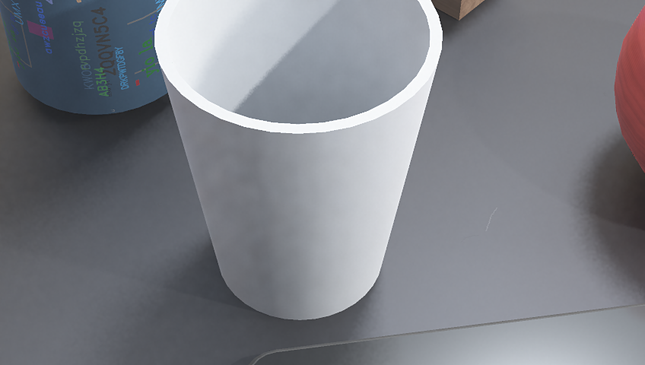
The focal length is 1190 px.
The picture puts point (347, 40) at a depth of 0.33 metres.
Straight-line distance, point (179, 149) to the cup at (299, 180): 0.11 metres.
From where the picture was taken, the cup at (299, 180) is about 0.29 metres away.
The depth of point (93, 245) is 0.36 metres.
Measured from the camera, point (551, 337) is 0.33 metres away.
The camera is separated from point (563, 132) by 0.39 metres.
